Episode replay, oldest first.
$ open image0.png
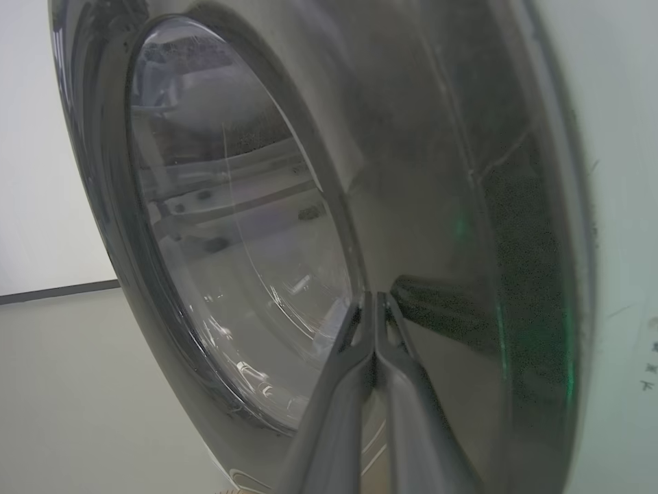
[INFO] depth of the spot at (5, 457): 27 inches.
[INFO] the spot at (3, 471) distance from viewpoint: 26 inches.
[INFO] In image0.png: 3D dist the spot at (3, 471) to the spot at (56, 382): 10 inches.
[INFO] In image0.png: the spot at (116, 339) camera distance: 41 inches.
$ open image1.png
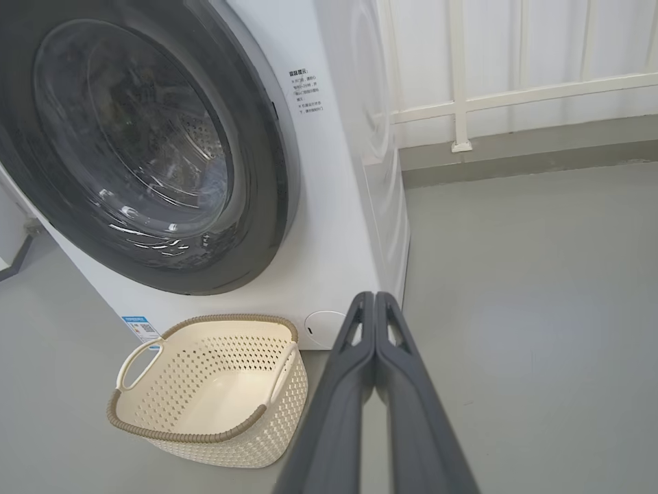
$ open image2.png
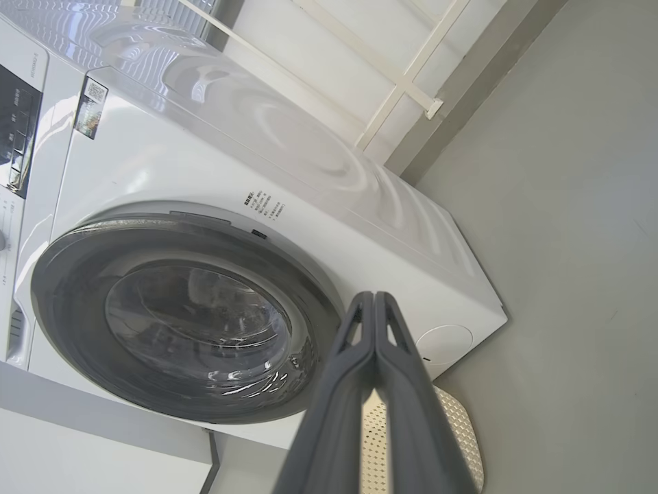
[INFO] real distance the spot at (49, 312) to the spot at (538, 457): 28 inches.
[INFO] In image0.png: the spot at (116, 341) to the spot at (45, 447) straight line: 14 inches.
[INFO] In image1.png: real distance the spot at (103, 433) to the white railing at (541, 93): 58 inches.
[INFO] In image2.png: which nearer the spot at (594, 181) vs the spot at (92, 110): The spot at (92, 110).
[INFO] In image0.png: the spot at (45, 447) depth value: 28 inches.
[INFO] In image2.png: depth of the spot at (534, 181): 27 inches.
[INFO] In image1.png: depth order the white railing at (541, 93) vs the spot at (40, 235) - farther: The spot at (40, 235).
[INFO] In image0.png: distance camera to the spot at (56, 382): 35 inches.
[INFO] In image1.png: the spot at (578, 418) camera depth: 17 inches.
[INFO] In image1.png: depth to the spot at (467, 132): 47 inches.
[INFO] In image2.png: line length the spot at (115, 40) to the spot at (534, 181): 30 inches.
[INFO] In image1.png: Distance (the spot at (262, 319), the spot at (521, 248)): 25 inches.
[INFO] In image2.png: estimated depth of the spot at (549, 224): 24 inches.
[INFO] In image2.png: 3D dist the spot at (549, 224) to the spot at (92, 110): 28 inches.
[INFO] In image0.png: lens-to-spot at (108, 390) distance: 33 inches.
